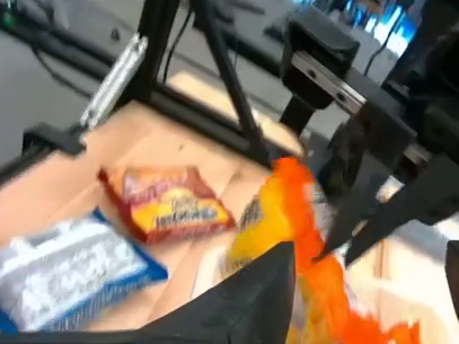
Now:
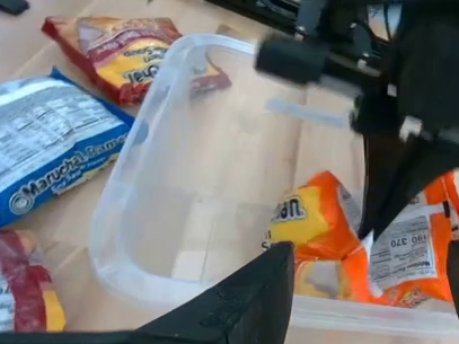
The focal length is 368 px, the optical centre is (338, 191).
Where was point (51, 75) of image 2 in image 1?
[93, 214]
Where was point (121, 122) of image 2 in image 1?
[144, 264]
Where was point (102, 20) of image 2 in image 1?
[144, 171]
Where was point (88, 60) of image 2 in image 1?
[127, 205]
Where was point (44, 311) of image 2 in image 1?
out of view
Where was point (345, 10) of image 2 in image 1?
moved
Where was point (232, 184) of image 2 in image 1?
hidden
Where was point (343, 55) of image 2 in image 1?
moved
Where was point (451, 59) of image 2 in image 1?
moved
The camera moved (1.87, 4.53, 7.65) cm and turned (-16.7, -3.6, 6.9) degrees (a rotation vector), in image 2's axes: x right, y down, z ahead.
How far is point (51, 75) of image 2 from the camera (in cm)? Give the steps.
Match in image 1: (93, 214)
Lens distortion: small
Corrected for the turn = (93, 214) rotated by (16.7, 3.6, -6.9) degrees = (120, 134)
Disparity in x = 120 − 51 = 69 px
Pixels from centre = 120 − 338 = -218 px
Depth = (focal length × move right − pixels from centre × move ahead) ÷ disparity = (368 × 1.87 − (-218) × 7.65) ÷ 69 = (688.16 − (-1667.7)) ÷ 69 = 2355.86 ÷ 69 = 34.1 cm
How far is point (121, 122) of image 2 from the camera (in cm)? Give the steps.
Match in image 1: (144, 264)
Lens distortion: small
Corrected for the turn = (144, 264) rotated by (16.7, 3.6, -6.9) degrees = (180, 176)
Disparity in x = 180 − 121 = 59 px
Pixels from centre = 180 − 338 = -158 px
Depth = (focal length × move right − pixels from centre × move ahead) ÷ disparity = (368 × 1.87 − (-158) × 7.65) ÷ 59 = (688.16 − (-1208.7)) ÷ 59 = 1896.86 ÷ 59 = 32.2 cm
